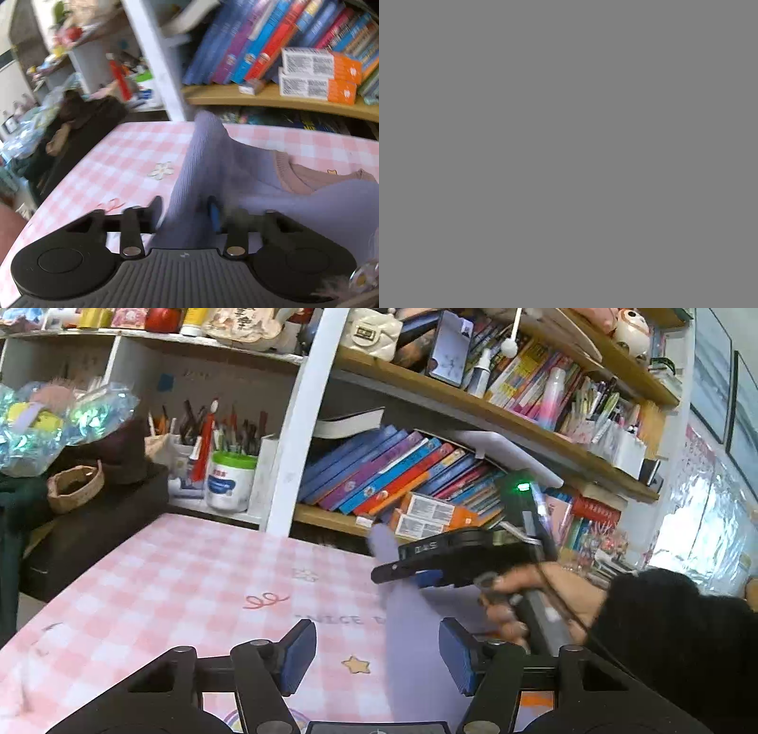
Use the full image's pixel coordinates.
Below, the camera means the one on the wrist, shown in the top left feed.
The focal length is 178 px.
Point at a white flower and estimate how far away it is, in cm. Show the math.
Pixel: (162, 169)
Edges: (150, 176), (170, 166)
Apparent span = √((170 − 150)² + (176 − 166)²) = 22 px
Actual span ≈ 3.5 cm
Depth = focal length × actual span ÷ apparent span = 178 × 3.5 ÷ 22 = 28.3 cm
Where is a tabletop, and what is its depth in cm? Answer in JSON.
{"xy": [123, 161], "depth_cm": 31.9}
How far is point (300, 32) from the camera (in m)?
0.197
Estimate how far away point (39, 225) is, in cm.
24.5
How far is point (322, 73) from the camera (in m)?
0.185
